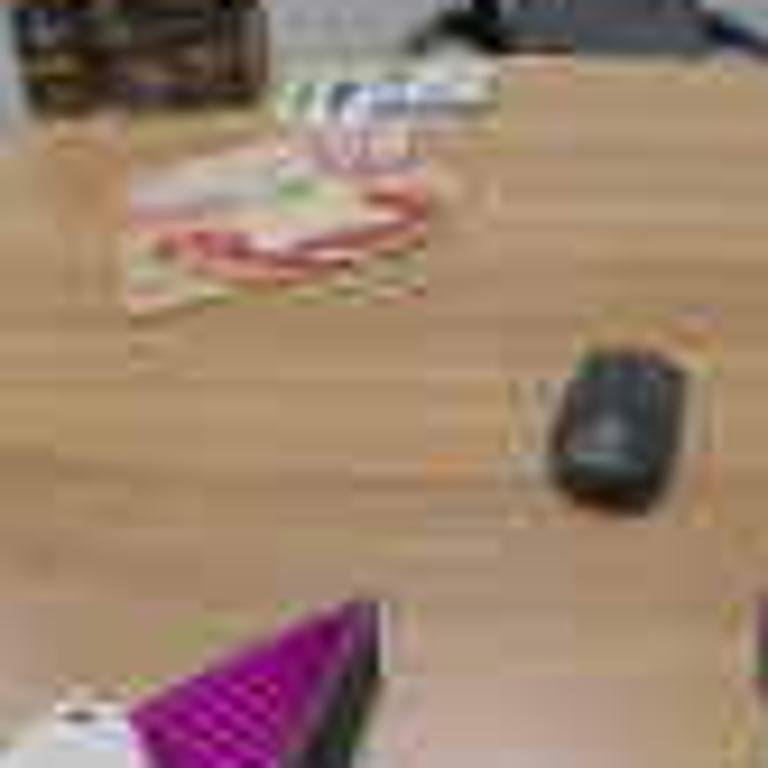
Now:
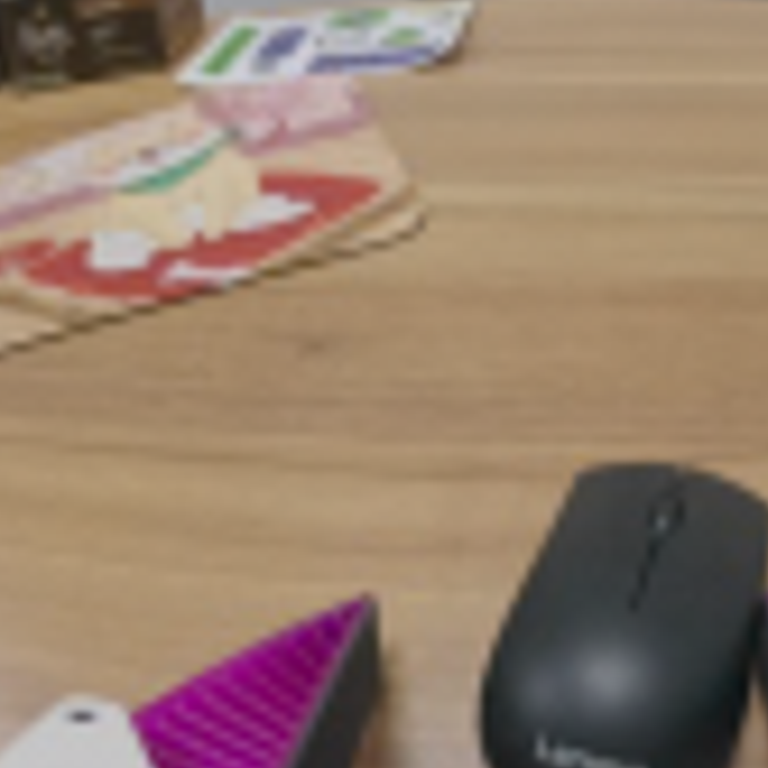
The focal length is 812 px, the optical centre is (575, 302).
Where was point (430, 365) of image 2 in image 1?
[495, 305]
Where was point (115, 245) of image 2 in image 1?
[267, 234]
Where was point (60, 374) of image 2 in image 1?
[252, 313]
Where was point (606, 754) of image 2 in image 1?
[611, 455]
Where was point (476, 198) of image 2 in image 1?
[508, 211]
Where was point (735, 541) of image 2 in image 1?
[666, 378]
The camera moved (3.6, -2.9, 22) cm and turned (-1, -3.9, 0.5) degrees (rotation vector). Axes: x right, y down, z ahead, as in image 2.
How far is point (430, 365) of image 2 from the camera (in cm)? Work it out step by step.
Same point in image 1: (495, 305)
Lens distortion: small
Without the rotation = (495, 305) rotated by (1, 3.9, -0.5) degrees = (550, 291)
Disparity in x = 550 − 430 = 120 px
Pixels from centre = 550 − 575 = -25 px
Depth = (focal length × move right − pixels from centre × move ahead) ÷ disparity = (812 × 3.6 − (-25) × 22) ÷ 120 = (2923.2 − (-550)) ÷ 120 = 3473.2 ÷ 120 = 28.9 cm
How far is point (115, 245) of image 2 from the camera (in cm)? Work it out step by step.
Same point in image 1: (267, 234)
Lens distortion: too large to triangulate
Depth by eye ≈ 34.0 cm
